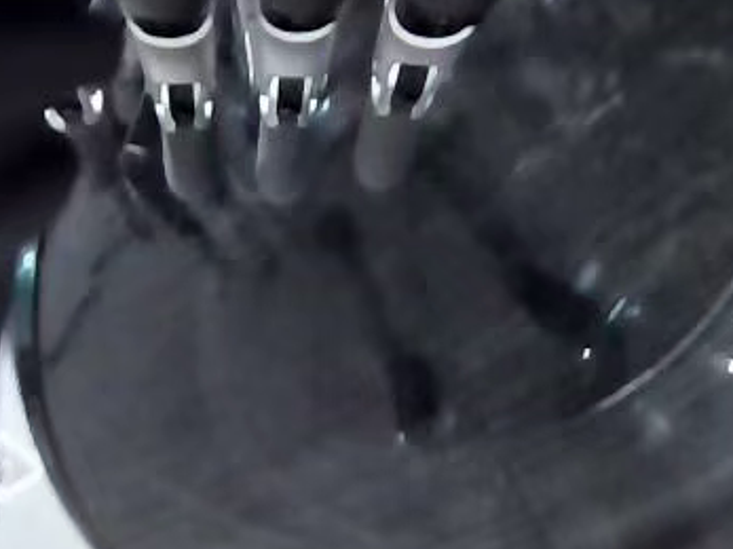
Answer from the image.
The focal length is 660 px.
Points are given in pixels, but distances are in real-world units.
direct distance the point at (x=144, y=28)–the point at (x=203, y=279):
9 centimetres
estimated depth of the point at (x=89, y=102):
16 centimetres
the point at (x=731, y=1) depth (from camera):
21 centimetres
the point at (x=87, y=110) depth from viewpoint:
17 centimetres
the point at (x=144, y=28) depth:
13 centimetres
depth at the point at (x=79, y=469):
22 centimetres
